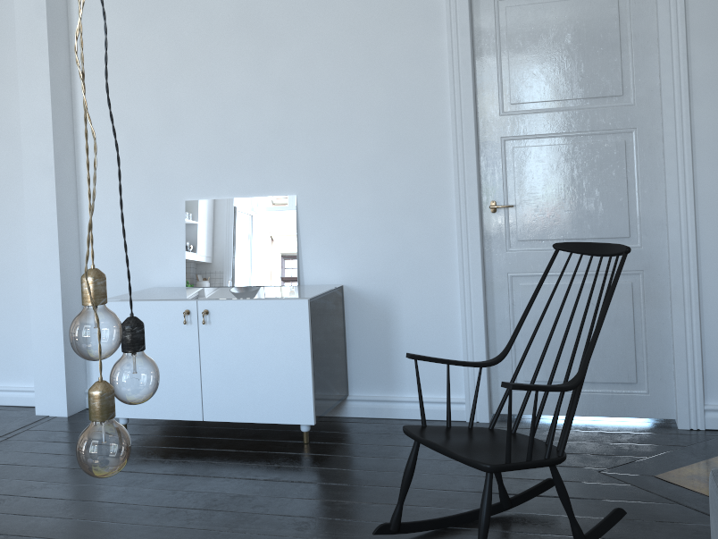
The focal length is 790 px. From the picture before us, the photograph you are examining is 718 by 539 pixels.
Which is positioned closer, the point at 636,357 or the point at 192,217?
the point at 636,357

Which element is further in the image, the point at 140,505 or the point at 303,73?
the point at 303,73

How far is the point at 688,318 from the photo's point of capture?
386 cm

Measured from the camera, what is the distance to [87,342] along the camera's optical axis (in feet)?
3.71

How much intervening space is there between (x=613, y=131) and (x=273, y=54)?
1.89 metres

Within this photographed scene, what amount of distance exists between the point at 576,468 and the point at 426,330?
3.66 feet

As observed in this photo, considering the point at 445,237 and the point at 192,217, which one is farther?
the point at 192,217

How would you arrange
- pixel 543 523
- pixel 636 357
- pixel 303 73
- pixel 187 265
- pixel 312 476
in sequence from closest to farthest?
1. pixel 543 523
2. pixel 312 476
3. pixel 636 357
4. pixel 303 73
5. pixel 187 265

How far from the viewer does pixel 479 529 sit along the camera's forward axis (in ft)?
8.10

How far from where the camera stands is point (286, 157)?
440cm

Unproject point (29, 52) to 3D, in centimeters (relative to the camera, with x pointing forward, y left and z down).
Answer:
(459, 195, -129)

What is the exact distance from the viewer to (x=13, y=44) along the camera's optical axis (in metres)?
4.85

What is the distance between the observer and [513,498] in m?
3.06

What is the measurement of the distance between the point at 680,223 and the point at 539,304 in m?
0.81

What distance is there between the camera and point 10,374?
5099 millimetres

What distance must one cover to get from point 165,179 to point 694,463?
10.3 feet

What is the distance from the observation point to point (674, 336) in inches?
153

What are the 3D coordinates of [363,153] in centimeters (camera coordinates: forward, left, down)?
(426, -3, -64)

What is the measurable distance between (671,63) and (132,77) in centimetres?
301

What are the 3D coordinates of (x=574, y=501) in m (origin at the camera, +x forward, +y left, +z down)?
(3.13, -0.84, 0.89)

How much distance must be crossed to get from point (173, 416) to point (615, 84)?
282 cm

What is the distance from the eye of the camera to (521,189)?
409 cm

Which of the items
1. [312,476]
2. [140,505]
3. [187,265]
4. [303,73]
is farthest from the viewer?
[187,265]
